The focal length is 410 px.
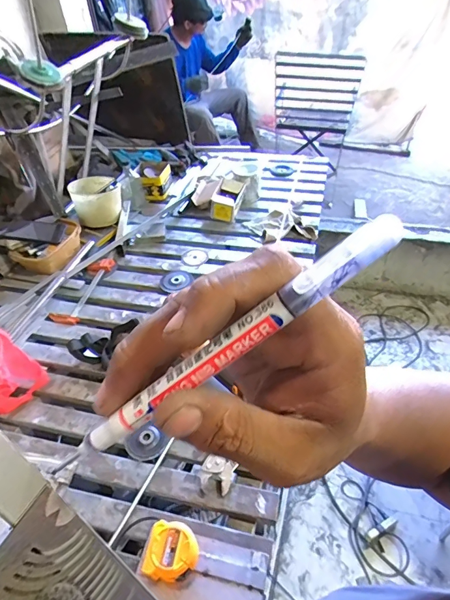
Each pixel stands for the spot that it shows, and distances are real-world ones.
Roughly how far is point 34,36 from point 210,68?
1.27 meters

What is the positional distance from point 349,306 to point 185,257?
1158mm

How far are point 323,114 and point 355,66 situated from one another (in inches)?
20.49

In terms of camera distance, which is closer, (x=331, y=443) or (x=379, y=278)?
(x=331, y=443)

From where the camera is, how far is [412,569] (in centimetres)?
131.9

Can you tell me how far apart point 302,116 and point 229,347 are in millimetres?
2546

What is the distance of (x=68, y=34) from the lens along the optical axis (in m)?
1.68

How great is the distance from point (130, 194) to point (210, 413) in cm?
134.2

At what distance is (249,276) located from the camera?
0.14 m

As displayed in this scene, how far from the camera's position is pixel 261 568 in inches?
25.51

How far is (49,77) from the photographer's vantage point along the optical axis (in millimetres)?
877

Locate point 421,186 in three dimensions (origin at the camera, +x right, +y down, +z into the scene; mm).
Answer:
(1052, -609, 2191)

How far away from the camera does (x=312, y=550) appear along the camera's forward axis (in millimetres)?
1414

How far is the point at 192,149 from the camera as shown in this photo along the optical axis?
1.65 m

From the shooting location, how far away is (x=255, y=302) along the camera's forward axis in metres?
0.15

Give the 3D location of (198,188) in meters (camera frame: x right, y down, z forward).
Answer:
(-0.090, -0.382, 1.398)

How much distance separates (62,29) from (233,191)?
103.0cm

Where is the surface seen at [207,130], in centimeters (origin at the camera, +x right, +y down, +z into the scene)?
(-10.0, -97.7, 236.4)

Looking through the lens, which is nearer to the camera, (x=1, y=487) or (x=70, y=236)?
(x=1, y=487)

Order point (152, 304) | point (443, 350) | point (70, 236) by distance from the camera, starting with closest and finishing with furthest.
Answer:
point (152, 304), point (70, 236), point (443, 350)

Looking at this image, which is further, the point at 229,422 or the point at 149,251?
the point at 149,251

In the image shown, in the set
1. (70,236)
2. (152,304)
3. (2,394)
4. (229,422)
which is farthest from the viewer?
(70,236)

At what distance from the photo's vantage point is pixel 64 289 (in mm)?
1170
